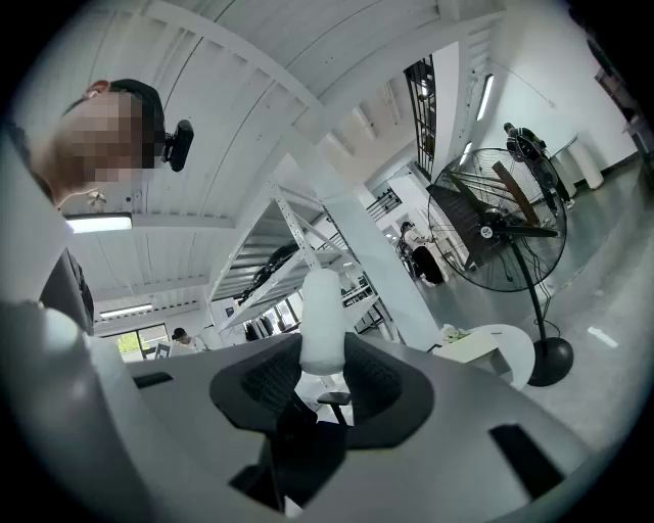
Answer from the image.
What depth would a depth sensor at the camera report for point (252, 274)? In meters, please. Use a full sentence.
Answer:
The picture puts point (252, 274) at a depth of 1.67 metres.
Measured from the camera, is point (221, 174) farther than point (409, 177)?
Answer:
no
Find the depth of point (255, 241). In meters, please. Use a full sentence.
Answer:
The depth of point (255, 241) is 1.18 metres.
So how far is point (409, 177) from point (221, 174)? In meters, please. Use a full sentence.
Answer:
A straight line from point (409, 177) to point (221, 174) would be 2.98 metres long.
Check which of point (277, 371) and point (277, 145) is farther from the camera. Use a full sentence.
Answer:
As for point (277, 371) and point (277, 145), the farther away is point (277, 145).
